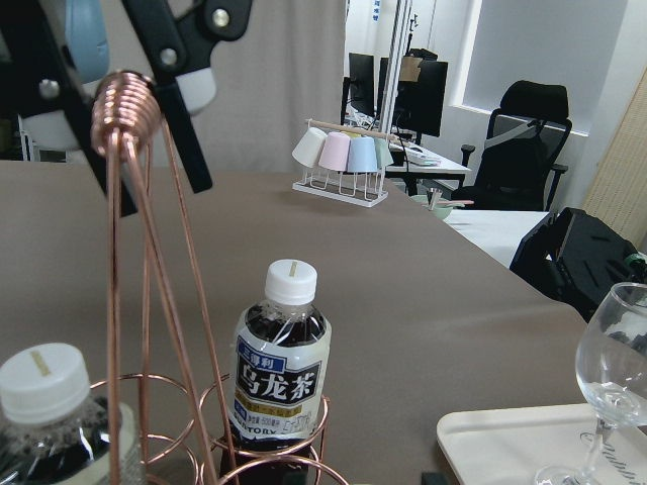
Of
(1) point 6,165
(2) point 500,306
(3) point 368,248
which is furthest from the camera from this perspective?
(1) point 6,165

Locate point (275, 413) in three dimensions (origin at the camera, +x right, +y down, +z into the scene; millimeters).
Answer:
(-30, 106, 287)

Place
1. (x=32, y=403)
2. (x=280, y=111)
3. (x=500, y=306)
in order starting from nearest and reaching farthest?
1. (x=32, y=403)
2. (x=500, y=306)
3. (x=280, y=111)

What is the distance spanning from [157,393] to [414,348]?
0.313 metres

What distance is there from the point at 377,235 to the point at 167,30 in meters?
0.854

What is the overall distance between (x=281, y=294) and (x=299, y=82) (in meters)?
1.748

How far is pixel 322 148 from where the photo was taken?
1168mm

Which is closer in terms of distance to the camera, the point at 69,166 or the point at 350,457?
the point at 350,457

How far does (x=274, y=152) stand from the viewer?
6.470 feet

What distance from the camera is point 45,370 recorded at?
194 millimetres

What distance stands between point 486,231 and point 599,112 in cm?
207.3

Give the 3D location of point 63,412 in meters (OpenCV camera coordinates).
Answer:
(-0.109, 0.072, 0.194)

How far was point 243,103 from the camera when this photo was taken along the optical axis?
186.7 centimetres

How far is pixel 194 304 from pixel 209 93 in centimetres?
53.3

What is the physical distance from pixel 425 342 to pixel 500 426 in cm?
15.5

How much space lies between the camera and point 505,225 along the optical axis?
57.92 inches

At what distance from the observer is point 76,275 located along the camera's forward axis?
0.689 metres

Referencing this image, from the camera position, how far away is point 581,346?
14.22 inches

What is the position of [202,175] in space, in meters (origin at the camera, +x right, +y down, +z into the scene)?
(-0.042, -0.023, 0.162)

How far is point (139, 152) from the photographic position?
13.3 centimetres

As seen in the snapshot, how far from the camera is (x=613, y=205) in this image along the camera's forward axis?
2.501 m

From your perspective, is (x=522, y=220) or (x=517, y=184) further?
(x=517, y=184)

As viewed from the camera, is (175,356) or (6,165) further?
(6,165)
